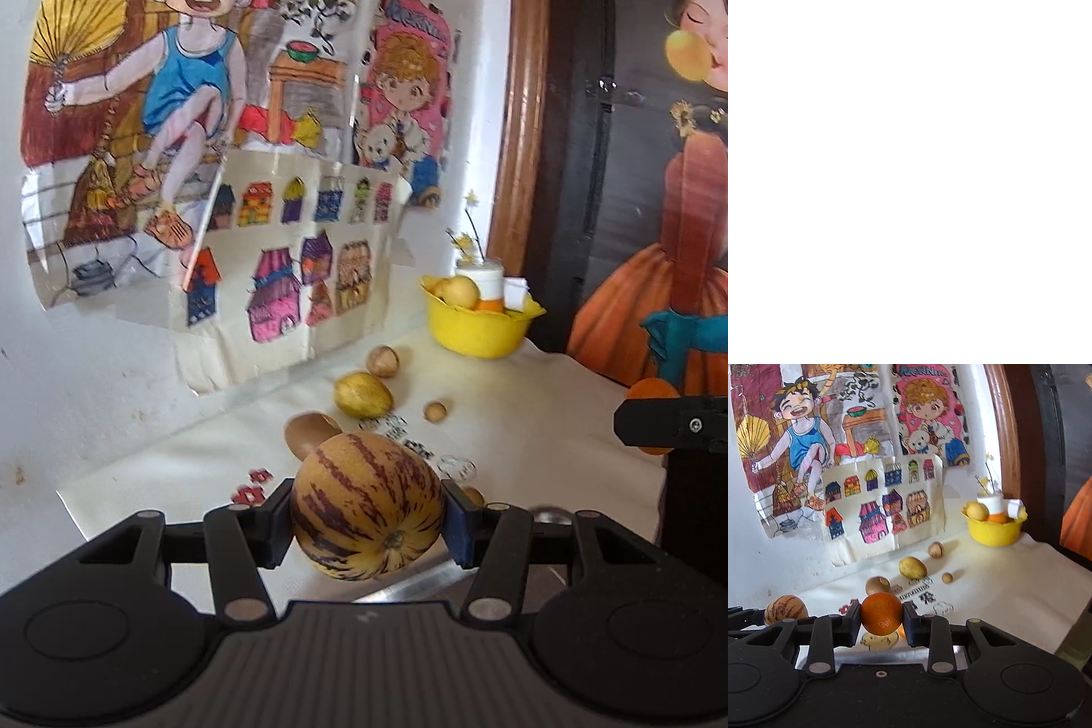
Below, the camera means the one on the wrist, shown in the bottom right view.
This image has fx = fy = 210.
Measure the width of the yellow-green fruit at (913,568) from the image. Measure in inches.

3 inches

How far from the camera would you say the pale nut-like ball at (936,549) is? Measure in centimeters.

58 centimeters

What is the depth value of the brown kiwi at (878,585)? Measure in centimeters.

46 centimeters

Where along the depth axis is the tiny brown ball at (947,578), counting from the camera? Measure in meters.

0.48 meters

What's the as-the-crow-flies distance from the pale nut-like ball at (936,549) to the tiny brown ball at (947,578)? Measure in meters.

0.12 meters

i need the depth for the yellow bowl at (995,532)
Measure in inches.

21 inches

